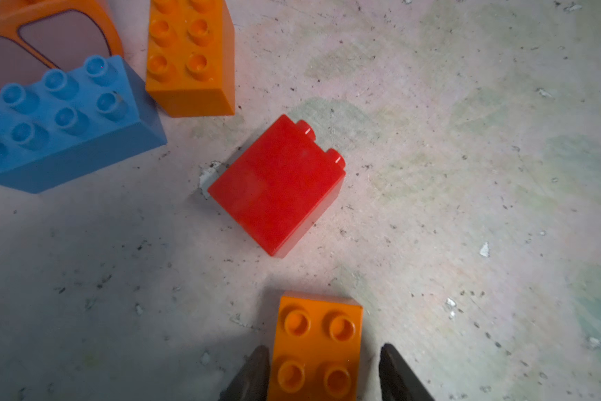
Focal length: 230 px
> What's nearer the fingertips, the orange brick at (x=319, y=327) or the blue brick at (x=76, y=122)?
The orange brick.
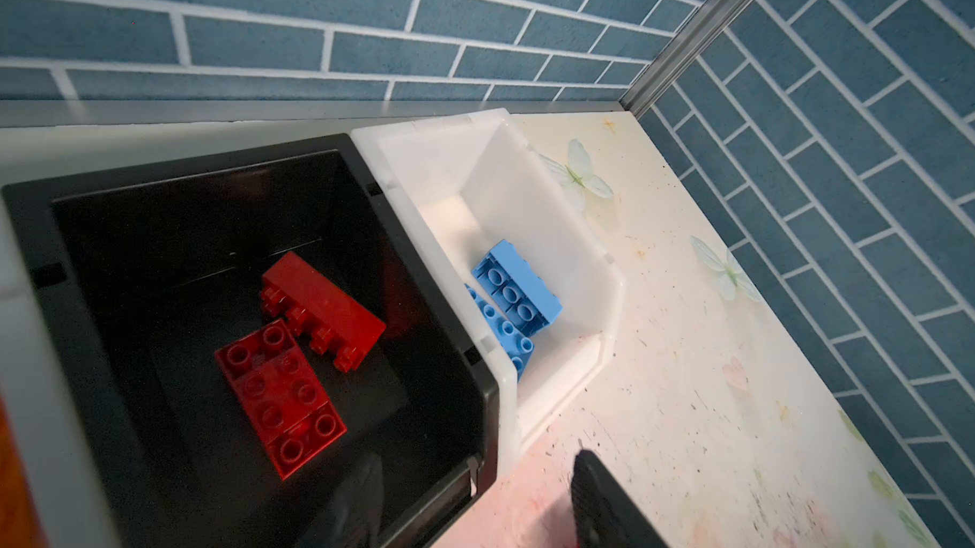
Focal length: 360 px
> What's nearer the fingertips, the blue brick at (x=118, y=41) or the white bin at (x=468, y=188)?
The white bin.
